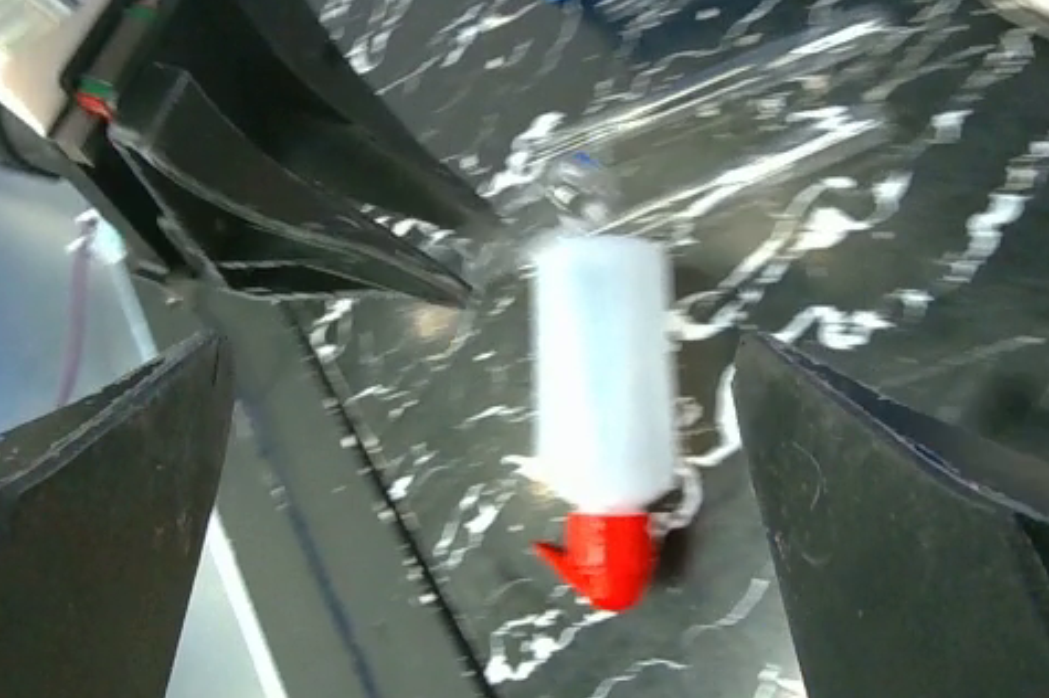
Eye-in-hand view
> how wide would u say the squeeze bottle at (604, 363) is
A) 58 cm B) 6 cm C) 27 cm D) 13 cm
B)
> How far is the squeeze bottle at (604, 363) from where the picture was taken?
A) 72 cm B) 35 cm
B)
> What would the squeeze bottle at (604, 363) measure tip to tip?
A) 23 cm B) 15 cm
B)
